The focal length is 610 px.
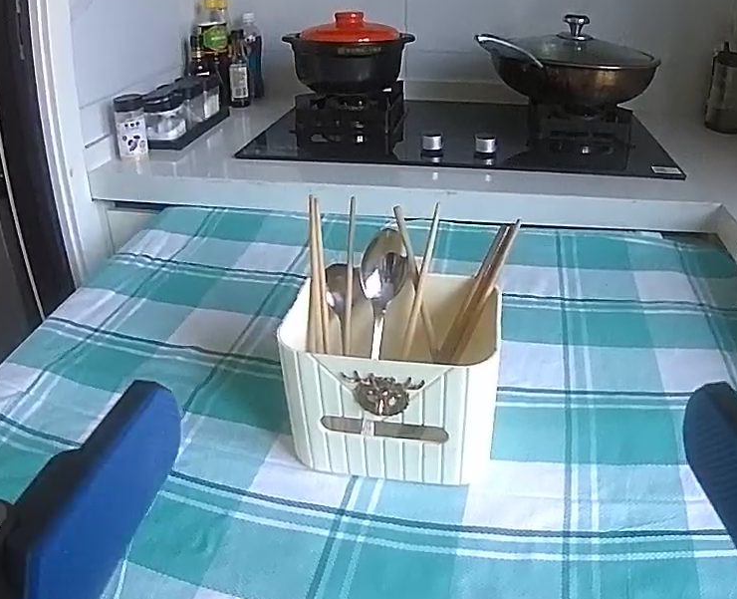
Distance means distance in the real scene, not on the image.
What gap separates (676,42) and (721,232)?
642 mm

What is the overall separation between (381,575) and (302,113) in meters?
0.887

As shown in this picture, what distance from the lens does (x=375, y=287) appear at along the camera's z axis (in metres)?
0.509

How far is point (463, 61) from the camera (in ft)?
4.244

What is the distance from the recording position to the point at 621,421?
0.513 metres

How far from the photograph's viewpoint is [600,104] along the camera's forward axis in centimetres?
94.7

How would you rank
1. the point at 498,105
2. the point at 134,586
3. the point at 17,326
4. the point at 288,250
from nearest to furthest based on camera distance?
the point at 134,586, the point at 288,250, the point at 17,326, the point at 498,105

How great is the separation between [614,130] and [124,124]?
85.3 cm

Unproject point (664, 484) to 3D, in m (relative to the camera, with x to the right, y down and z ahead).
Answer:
(0.235, 0.160, 0.444)

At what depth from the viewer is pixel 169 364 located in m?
0.612

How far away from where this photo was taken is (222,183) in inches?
36.21

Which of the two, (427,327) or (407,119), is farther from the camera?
(407,119)

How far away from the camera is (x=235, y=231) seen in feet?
2.874

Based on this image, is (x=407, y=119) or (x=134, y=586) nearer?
(x=134, y=586)

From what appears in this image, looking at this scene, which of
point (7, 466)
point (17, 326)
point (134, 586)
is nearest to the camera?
point (134, 586)

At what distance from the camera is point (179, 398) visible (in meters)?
0.570

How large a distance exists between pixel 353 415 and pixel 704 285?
513 millimetres

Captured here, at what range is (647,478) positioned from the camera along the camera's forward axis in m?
0.452

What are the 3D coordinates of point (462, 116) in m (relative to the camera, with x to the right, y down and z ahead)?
(0.189, -0.369, 1.189)

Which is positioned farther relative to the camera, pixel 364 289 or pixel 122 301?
pixel 122 301

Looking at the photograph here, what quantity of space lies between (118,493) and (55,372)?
0.573 meters

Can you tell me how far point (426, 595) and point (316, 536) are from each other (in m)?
0.094

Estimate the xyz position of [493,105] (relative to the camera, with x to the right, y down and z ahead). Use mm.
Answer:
(269, -418, 1257)
